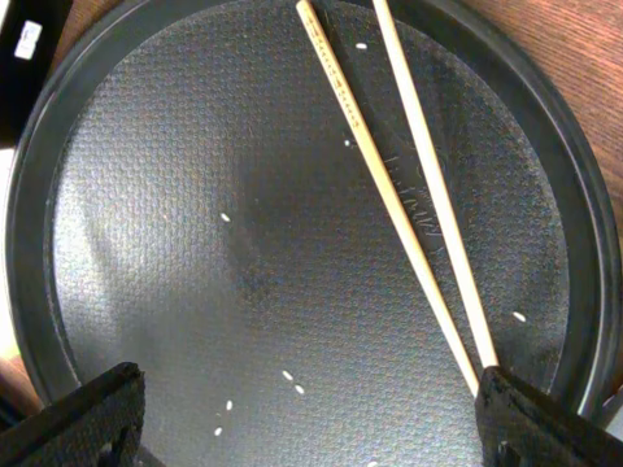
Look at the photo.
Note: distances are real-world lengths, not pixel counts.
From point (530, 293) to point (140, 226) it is 23.4 cm.
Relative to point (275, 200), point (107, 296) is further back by 4.1 cm.
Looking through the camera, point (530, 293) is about 21.7 cm away.
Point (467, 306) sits 22.6 cm from the camera.
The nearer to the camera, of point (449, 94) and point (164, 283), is point (449, 94).
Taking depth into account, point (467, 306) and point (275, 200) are 12.2 cm apart.
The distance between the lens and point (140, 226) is 27.4 cm.
